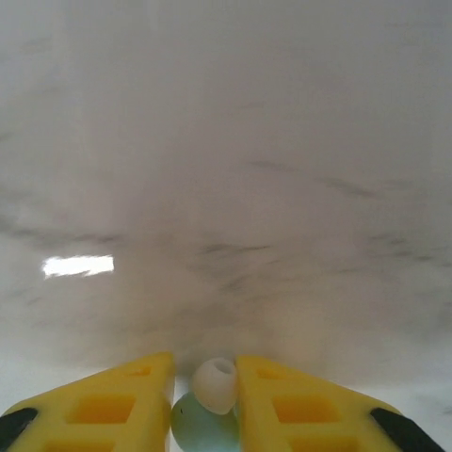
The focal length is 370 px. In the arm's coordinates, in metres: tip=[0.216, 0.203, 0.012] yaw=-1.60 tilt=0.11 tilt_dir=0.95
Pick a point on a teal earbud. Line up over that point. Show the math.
Teal earbud: at (204, 426)
Spot straight below the gripper: (208, 365)
Offset right in the image ≈ 0.000 m
Offset up in the image ≈ -0.006 m
Image right, in the arm's axes = (cos(yaw), sin(yaw)) = (cos(-1.60), sin(-1.60)) = (-0.029, -1.000)
Image up, in the arm's axes = (-sin(yaw), cos(yaw)) = (1.000, -0.029)
Move = offset right × image right + offset up × image up = 0.000 × (-0.029, -1.000) + (-0.006) × (1.000, -0.029) = (-0.006, 0.000) m
Target = tip + move = (0.216, 0.203) + (-0.006, 0.000) = (0.210, 0.203) m
Length of the move = √((-0.006)² + 0.000²) = 0.006 m
Lined up before moving (within 0.02 m)? 0.006 < 0.02, so yes
